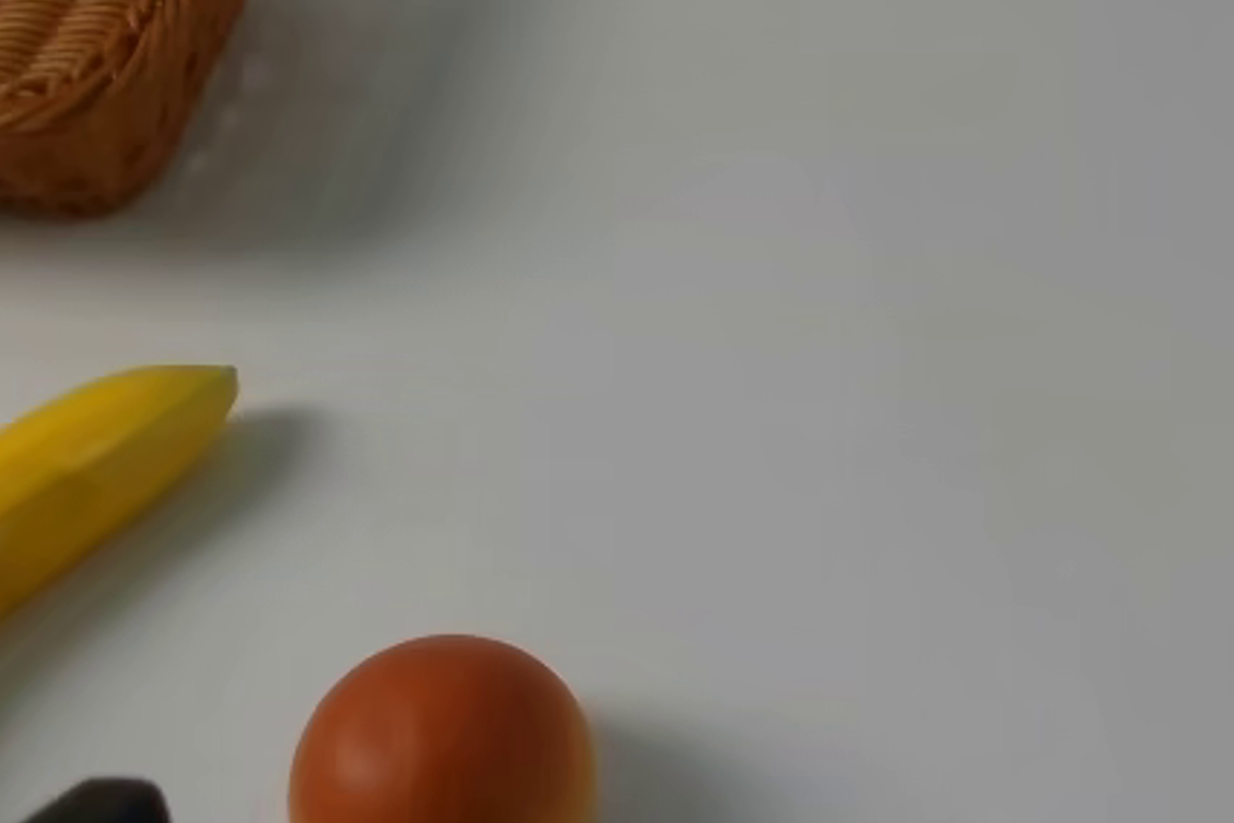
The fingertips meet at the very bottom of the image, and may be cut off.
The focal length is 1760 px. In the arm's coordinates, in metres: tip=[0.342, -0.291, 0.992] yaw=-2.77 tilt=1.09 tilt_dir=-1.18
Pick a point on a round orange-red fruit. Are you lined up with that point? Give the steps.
Round orange-red fruit: at (444, 789)
Spot straight below the gripper: below the image
Error right in the image ≈ -0.072 m
Error up in the image ≈ 0.108 m
Image right, in the arm's axes = (cos(yaw), sin(yaw)) = (cos(-2.77), sin(-2.77)) = (-0.932, -0.363)
Image up, in the arm's axes = (-sin(yaw), cos(yaw)) = (0.363, -0.932)
Move = error right * image right + error up * image up = -0.072 * (-0.932, -0.363) + 0.108 * (0.363, -0.932) = (0.106, -0.075) m
New position = tip + move = (0.342, -0.291) + (0.106, -0.075) = (0.448, -0.366) m
Distance to move = sqrt(0.106^2 + (-0.075)^2) = 0.130 m
Lined up (within 0.02 m)? 0.130 >= 0.02, so no
